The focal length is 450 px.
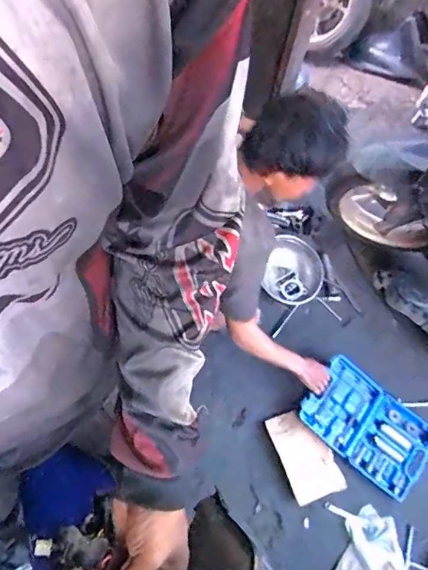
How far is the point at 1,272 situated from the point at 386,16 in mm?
2825

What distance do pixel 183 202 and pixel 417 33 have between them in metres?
2.533

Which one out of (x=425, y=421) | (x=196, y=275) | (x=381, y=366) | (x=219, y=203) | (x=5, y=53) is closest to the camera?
(x=5, y=53)

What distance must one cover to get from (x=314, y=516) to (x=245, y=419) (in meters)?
0.322

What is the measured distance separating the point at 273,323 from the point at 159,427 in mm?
1211

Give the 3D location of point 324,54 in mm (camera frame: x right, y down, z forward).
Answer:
(629, -1324, 2612)

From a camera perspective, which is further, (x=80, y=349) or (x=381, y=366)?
(x=381, y=366)

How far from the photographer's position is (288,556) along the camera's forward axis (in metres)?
1.260

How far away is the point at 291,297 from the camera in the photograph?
1.624 m

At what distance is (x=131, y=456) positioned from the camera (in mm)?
423

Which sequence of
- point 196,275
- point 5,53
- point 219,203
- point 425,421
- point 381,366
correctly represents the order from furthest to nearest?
point 381,366, point 425,421, point 196,275, point 219,203, point 5,53

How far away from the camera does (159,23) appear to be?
0.579 feet

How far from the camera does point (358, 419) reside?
4.643 feet

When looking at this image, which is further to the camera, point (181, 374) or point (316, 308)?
point (316, 308)

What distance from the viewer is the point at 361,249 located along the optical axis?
1702mm

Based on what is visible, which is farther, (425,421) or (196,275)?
(425,421)

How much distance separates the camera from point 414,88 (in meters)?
2.206

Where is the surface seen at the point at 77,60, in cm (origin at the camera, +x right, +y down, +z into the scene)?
(-4.9, -7.9, 15.6)

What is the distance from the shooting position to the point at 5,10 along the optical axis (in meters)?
0.132

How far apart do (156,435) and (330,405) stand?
3.599 feet

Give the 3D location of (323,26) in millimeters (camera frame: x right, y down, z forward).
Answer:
(608, -1450, 2551)

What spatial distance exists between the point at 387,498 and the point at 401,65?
2054mm

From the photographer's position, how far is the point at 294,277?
5.380 ft
